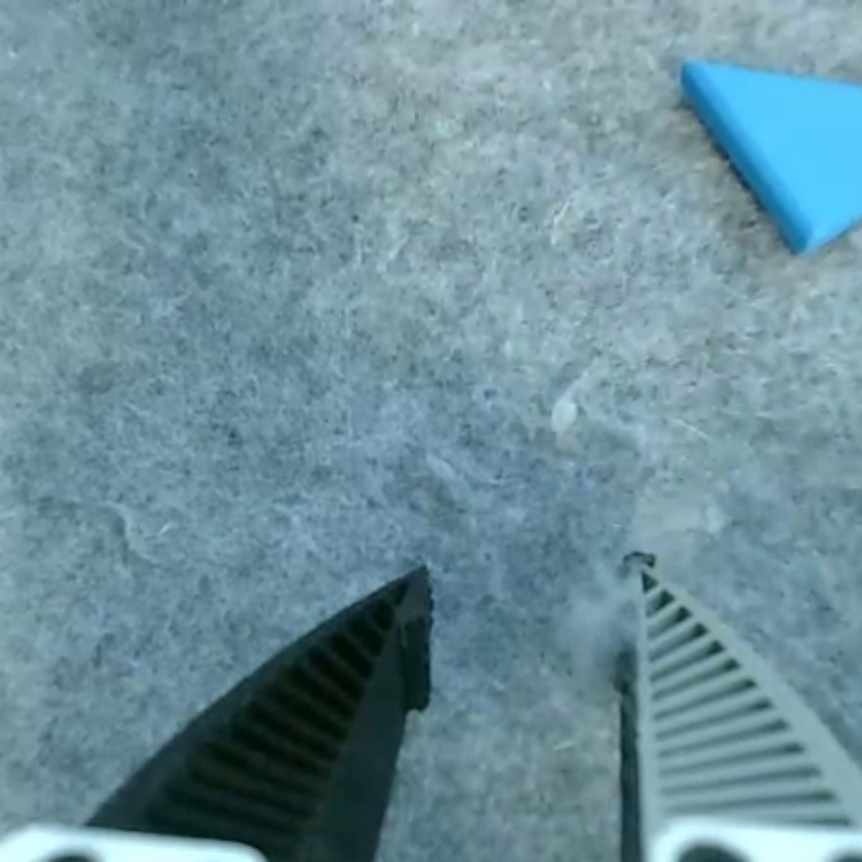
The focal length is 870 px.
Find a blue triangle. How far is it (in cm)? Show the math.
Pixel: (826, 153)
Edges: (825, 240), (849, 85)
Apparent size = sqrt((849 - 825)^2 + (240 - 85)^2) = 157 px
Physical size ≈ 2.4 cm
Distance from the camera = focal length * physical size / apparent size = 870 * 2.4 / 157 = 13.3 cm
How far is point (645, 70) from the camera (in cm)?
14.2
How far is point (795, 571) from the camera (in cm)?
13.0
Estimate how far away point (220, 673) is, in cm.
13.8
